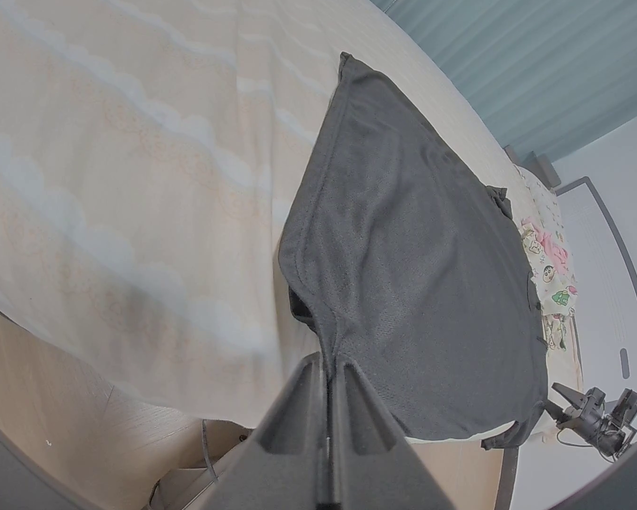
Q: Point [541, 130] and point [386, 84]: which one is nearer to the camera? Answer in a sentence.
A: In the depth comparison of point [541, 130] and point [386, 84], the closer one is point [386, 84].
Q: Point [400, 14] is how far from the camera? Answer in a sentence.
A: Measured from the camera, point [400, 14] is 95.9 centimetres away.
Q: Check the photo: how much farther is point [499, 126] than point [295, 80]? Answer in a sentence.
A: Measured from the camera, point [499, 126] sits behind point [295, 80] by 116.3 centimetres.
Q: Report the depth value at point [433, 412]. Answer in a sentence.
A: Point [433, 412] appears at a camera distance of 16.7 centimetres.
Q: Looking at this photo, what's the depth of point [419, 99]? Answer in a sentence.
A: The camera sees point [419, 99] at a depth of 41.1 centimetres.
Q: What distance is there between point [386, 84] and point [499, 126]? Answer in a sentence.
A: Point [386, 84] and point [499, 126] are 173.7 centimetres apart.
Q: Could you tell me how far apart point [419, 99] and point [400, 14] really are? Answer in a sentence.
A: Taking depth into account, point [419, 99] and point [400, 14] are 120.6 centimetres apart.
